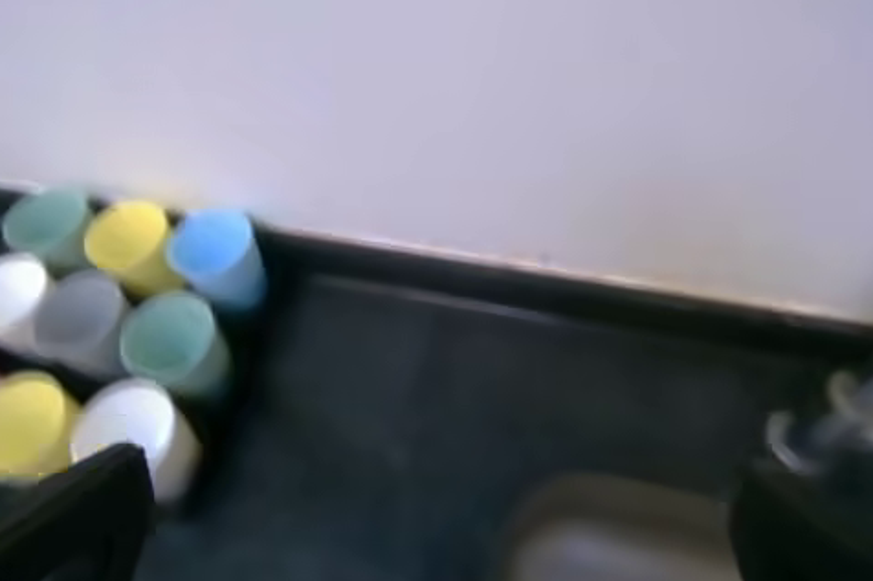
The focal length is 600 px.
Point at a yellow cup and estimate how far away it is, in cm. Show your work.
Location: (129, 231)
Edges: (88, 258), (166, 242)
Apparent size = √((166 − 88)² + (258 − 242)²) = 80 px
Physical size ≈ 6.8 cm
Depth = focal length × physical size ÷ apparent size = 600 × 6.8 ÷ 80 = 51.0 cm
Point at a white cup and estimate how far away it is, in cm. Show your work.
Location: (132, 415)
Edges: (84, 407), (196, 462)
Apparent size = √((196 − 84)² + (462 − 407)²) = 125 px
Physical size ≈ 9.2 cm
Depth = focal length × physical size ÷ apparent size = 600 × 9.2 ÷ 125 = 44.2 cm
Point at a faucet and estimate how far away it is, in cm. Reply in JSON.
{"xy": [866, 420], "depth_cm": 41.4}
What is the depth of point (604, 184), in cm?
42.3
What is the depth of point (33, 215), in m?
0.561
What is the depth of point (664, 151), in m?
0.385
